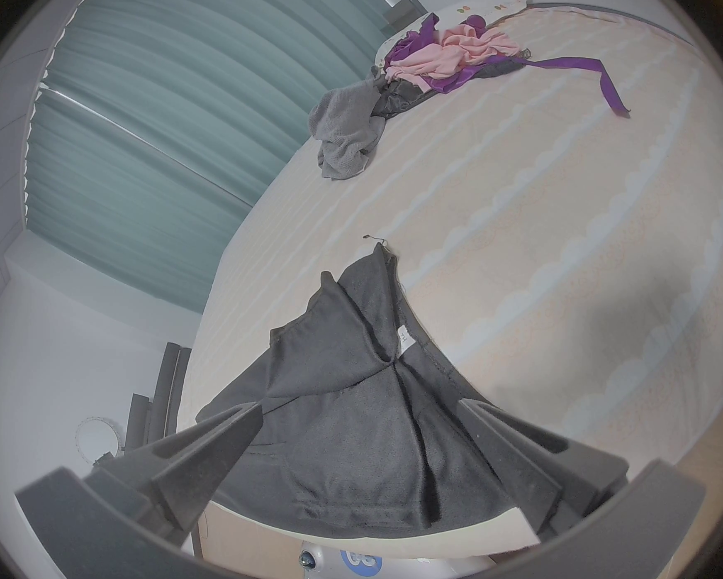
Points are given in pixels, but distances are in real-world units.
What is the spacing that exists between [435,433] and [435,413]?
0.042 ft

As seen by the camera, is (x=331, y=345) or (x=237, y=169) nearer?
(x=331, y=345)

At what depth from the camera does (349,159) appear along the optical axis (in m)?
0.33

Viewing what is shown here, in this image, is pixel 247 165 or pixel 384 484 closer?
pixel 384 484

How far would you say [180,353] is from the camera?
1.74 meters

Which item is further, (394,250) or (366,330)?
(394,250)

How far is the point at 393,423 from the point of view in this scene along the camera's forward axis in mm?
134

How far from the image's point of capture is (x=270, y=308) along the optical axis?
380mm

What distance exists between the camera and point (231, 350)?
46.4cm

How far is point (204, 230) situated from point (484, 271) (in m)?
2.16

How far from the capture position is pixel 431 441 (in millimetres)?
115

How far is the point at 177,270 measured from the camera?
182.9cm

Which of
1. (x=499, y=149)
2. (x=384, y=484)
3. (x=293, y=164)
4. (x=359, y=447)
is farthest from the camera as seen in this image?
(x=293, y=164)

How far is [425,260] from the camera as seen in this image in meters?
0.19

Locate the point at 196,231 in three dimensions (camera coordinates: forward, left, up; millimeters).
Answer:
(1603, 1484, 535)

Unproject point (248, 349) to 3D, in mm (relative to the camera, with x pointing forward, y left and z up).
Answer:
(388, 226, -118)

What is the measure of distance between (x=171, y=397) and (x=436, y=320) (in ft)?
7.93

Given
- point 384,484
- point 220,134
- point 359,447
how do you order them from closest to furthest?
point 384,484
point 359,447
point 220,134

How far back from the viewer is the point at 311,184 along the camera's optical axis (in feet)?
1.74

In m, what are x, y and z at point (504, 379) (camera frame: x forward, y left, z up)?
(0.112, -0.088, -0.054)

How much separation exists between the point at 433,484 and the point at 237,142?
72.33 inches

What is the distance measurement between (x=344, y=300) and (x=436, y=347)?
10.2 cm

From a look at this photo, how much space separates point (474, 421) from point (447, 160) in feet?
0.85
